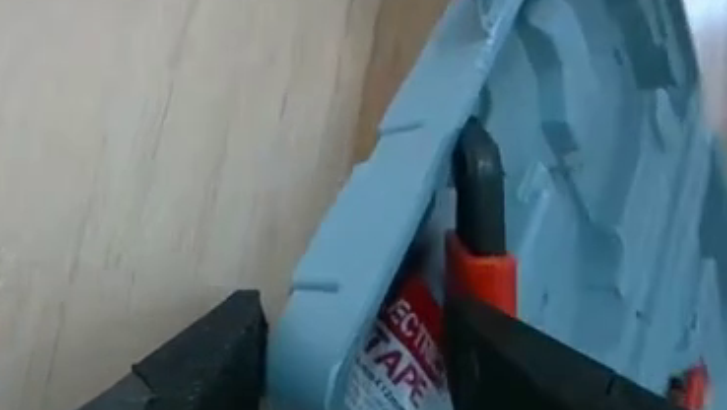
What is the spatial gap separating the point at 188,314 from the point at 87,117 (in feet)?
0.114

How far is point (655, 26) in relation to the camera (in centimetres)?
20.0

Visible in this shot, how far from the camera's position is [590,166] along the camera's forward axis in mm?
185

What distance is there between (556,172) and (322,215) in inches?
2.96

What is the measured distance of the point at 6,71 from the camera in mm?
78

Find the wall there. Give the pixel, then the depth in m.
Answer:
[320,336], 0.092 m

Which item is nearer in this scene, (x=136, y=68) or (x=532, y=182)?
(x=136, y=68)

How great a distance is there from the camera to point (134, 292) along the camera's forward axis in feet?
0.306

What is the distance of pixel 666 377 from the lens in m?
0.218

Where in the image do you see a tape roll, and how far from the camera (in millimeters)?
[404,361], 114 millimeters

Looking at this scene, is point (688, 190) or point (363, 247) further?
point (688, 190)

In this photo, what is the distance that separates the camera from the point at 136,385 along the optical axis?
6.8cm

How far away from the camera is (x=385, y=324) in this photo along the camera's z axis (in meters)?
0.111

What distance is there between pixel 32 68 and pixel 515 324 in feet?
0.246

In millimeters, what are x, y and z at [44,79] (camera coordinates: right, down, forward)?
(-43, -17, 82)

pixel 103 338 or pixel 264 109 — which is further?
pixel 264 109

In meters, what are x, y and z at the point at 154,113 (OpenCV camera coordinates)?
(-0.032, -0.014, 0.096)

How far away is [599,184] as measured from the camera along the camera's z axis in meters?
0.188

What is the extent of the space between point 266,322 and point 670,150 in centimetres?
17.0
